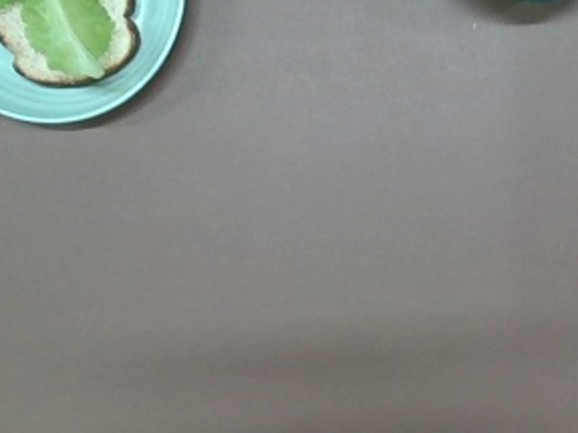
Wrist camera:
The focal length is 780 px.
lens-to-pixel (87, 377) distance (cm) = 61.7
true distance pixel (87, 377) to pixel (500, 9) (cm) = 41.6
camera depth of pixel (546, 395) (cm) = 57.8
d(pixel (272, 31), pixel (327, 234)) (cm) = 15.2
